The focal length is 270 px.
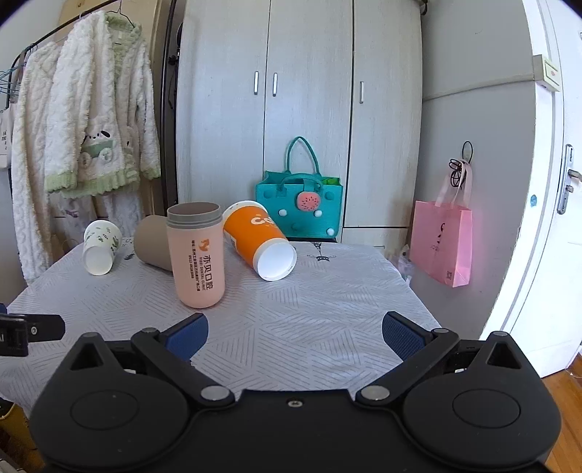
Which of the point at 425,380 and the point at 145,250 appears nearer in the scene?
the point at 425,380

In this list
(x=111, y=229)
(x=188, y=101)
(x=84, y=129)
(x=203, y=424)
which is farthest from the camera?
(x=188, y=101)

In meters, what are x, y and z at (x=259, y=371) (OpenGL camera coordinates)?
(-0.031, -0.105, -0.225)

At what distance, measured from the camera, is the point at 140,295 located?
313 millimetres

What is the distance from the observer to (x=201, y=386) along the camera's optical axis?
57 millimetres

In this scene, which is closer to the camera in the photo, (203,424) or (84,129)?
(203,424)

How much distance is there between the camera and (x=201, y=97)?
2.927ft

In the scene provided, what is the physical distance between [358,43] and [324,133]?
0.454m

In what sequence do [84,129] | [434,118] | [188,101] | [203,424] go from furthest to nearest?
[434,118] > [188,101] > [84,129] > [203,424]

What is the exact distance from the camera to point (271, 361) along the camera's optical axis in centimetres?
23.8

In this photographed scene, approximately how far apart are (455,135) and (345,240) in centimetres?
67.9

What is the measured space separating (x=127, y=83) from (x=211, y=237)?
2.869 feet

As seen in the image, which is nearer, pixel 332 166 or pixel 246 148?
pixel 246 148

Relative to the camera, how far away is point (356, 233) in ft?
4.021

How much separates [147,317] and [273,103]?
94.8 centimetres

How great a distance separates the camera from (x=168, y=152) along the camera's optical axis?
105.7 cm

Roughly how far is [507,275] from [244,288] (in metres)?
0.748

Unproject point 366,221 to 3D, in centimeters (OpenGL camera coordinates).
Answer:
(33.1, 14.9, -121.2)

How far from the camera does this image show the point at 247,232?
385 millimetres

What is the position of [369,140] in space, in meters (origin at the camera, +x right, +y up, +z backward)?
(0.319, 0.484, -1.060)

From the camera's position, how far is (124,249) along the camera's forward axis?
43.8cm

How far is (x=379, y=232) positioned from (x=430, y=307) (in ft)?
1.398

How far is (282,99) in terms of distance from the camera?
945 mm
